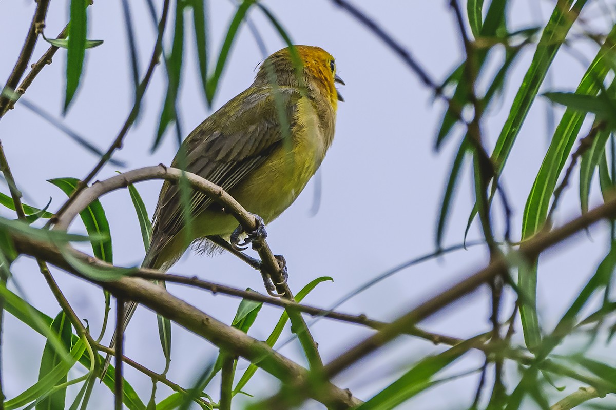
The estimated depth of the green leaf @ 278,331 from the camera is 415 millimeters.
